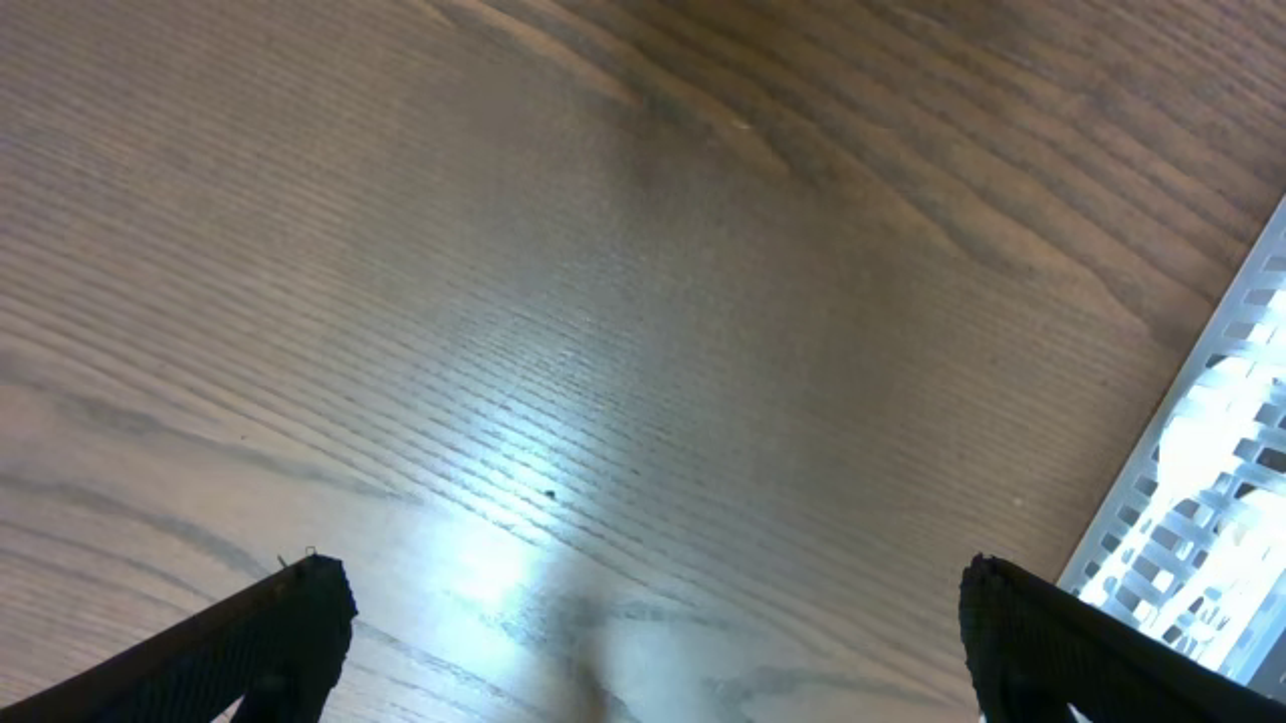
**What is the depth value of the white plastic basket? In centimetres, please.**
The white plastic basket sits about 27.7 centimeters away.

